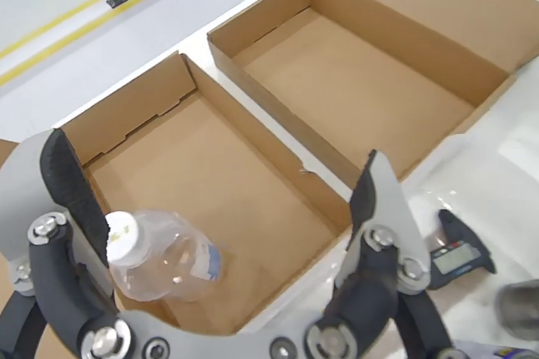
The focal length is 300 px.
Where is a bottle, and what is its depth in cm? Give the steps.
Position in the image: (158, 256)
Endpoints: (163, 211), (163, 297)
Span in pixels = 297 - 211 = 86 px
Physical span ≈ 5.8 cm
Distance = focal length * physical span / span in pixels = 300 * 5.8 / 86 = 20.2 cm
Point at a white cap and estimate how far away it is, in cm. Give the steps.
Position in the image: (124, 242)
Endpoints: (124, 211), (126, 266)
Span in pixels = sqrt((126 - 124)^2 + (266 - 211)^2) = 55 px
Physical span ≈ 3.2 cm
Distance = focal length * physical span / span in pixels = 300 * 3.2 / 55 = 17.5 cm
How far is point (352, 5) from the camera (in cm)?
44.6
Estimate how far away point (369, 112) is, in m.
0.398
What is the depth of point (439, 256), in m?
0.285
